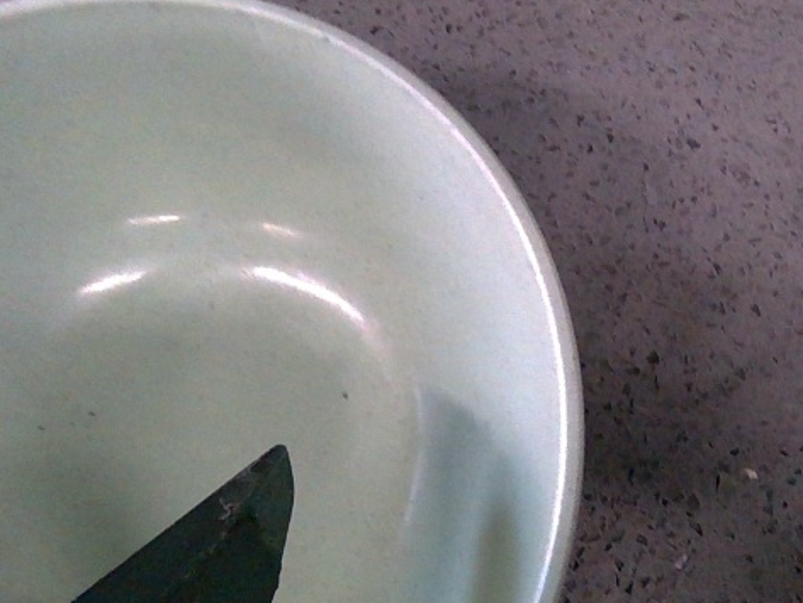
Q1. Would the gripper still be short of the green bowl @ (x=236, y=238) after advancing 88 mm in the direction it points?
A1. No

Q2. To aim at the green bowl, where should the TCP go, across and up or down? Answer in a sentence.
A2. Move 61 mm left and 15 mm up to align with the green bowl.

